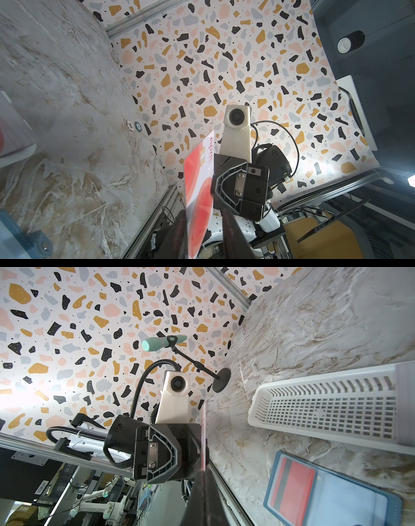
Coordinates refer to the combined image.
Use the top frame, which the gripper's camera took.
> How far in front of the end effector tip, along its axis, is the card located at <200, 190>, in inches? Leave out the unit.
0.6
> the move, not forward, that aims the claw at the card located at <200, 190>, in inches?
left 0.1, up 0.4
